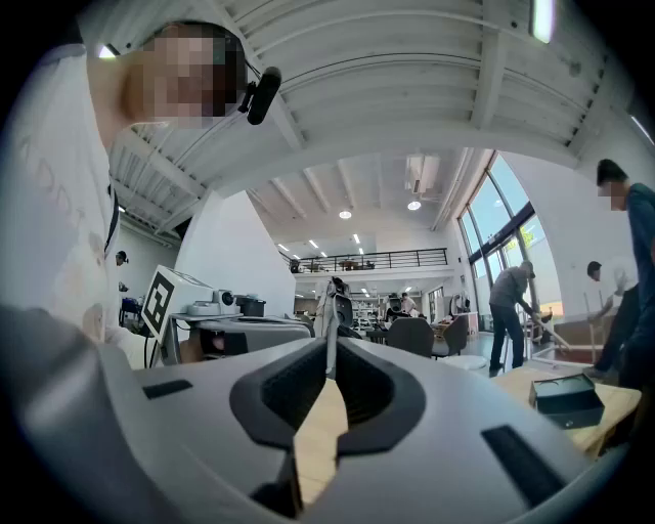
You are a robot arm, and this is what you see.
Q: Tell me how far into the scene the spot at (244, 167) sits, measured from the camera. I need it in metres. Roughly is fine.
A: about 1.70 metres
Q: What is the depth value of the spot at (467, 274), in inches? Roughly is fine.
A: about 168 inches
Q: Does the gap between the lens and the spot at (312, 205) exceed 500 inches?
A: nope
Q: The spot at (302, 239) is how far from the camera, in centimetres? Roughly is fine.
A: about 765 centimetres
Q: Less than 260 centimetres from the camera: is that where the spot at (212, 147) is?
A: yep
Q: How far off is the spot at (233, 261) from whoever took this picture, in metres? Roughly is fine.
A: about 2.78 metres
